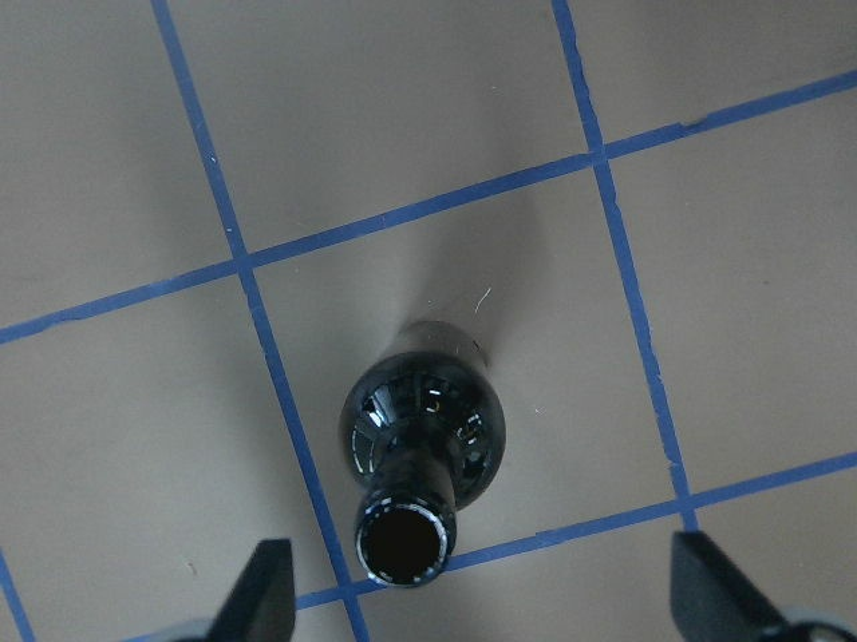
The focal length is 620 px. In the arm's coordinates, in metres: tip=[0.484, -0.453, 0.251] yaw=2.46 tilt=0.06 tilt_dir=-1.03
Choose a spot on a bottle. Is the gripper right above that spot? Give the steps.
Bottle: at (421, 424)
Spot straight below the gripper: (476, 451)
Offset right in the image ≈ -0.021 m
Offset up in the image ≈ 0.013 m
Image right, in the arm's axes = (cos(yaw), sin(yaw)) = (cos(2.46), sin(2.46)) = (-0.777, 0.630)
Image up, in the arm's axes = (-sin(yaw), cos(yaw)) = (-0.630, -0.777)
Move = offset right × image right + offset up × image up = -0.021 × (-0.777, 0.630) + 0.013 × (-0.630, -0.777) = (0.008, -0.023) m
Goal = tip + move = (0.484, -0.453) + (0.008, -0.023) = (0.492, -0.476) m
Distance to move = √(0.008² + (-0.023)²) = 0.024 m
Lined up (within 0.02 m)? 0.024 ≥ 0.02, so no
